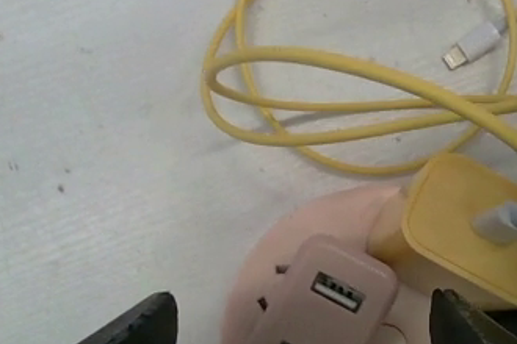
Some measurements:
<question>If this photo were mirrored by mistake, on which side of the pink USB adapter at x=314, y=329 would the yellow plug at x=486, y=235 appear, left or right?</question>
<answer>left</answer>
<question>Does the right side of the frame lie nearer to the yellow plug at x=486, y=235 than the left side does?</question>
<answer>yes</answer>
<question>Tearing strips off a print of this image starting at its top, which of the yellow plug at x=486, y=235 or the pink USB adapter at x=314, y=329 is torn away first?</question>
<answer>the yellow plug</answer>
